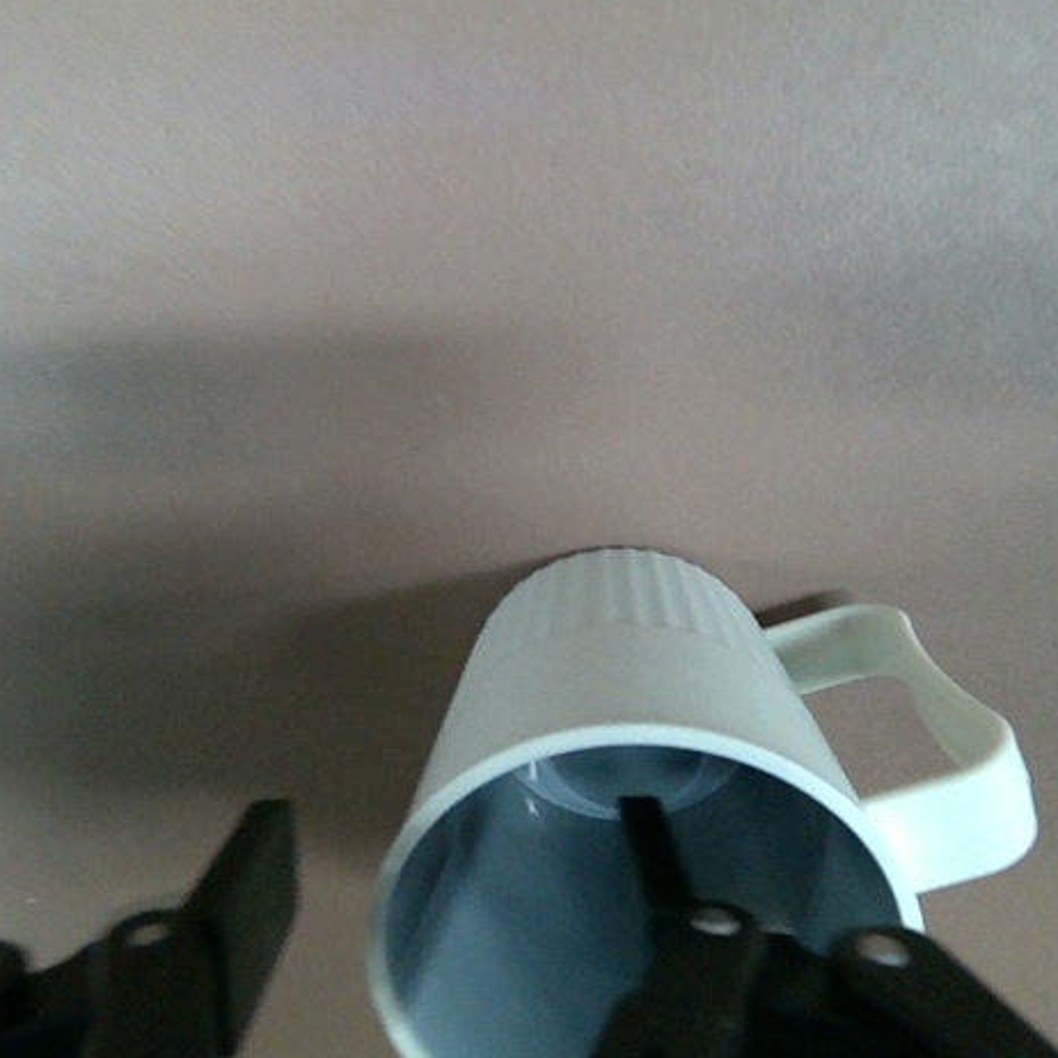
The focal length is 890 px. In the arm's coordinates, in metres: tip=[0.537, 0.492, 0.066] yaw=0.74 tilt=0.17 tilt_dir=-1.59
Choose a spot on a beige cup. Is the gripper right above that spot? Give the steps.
Beige cup: at (626, 692)
Going straight down, the gripper lands at: (458, 834)
Error right in the picture ≈ 0.031 m
Error up in the picture ≈ 0.035 m
Picture right, in the arm's axes = (cos(yaw), sin(yaw)) = (cos(0.74), sin(0.74)) = (0.738, 0.674)
Picture up, in the arm's axes = (-sin(yaw), cos(yaw)) = (-0.674, 0.738)
Move = error right × picture right + error up × picture up = 0.031 × (0.738, 0.674) + 0.035 × (-0.674, 0.738) = (-0.001, 0.047) m
Target = tip + move = (0.537, 0.492) + (-0.001, 0.047) = (0.536, 0.539) m
Distance to move = √((-0.001)² + 0.047²) = 0.047 m
Lined up (within 0.02 m)? 0.047 ≥ 0.02, so no
